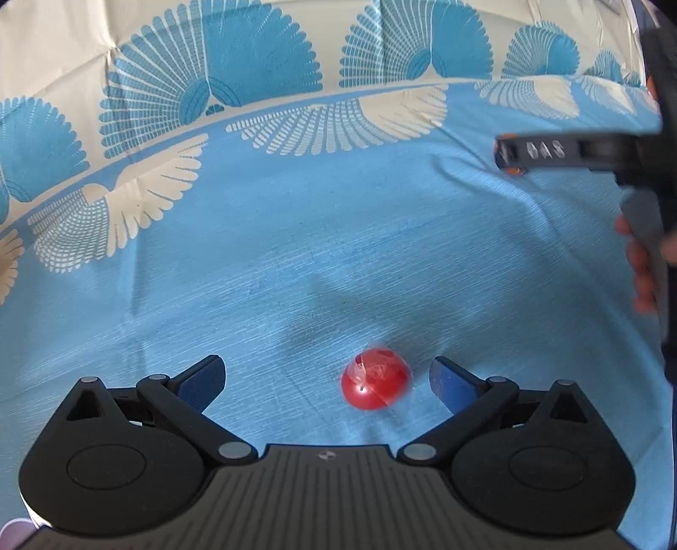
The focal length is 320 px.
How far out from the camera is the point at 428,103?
32.7cm

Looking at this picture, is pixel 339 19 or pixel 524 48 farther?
pixel 524 48

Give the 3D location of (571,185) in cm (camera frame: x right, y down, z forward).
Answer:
(23.4, -9.4, 22.8)

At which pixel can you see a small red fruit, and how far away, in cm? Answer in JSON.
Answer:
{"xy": [375, 384], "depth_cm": 13.7}

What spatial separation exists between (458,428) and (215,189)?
274 mm

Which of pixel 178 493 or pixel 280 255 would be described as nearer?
pixel 178 493

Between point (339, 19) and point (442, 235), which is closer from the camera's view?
point (442, 235)

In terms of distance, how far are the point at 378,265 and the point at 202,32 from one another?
0.32m

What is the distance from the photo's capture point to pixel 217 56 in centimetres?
27.3

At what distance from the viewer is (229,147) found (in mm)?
305

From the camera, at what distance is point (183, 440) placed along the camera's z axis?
0.196 feet

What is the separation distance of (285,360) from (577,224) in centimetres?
25.3

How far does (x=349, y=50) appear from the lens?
1.046 ft

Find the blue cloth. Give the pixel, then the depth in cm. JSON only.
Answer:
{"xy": [296, 237], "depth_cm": 22.4}

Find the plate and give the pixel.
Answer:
(15, 535)

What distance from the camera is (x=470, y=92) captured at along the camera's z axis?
345 millimetres

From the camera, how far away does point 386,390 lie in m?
0.14

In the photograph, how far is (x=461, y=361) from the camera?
15.8 cm

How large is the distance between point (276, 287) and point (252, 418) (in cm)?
8.4

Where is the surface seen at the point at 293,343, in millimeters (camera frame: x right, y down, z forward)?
(-21, 35, 177)
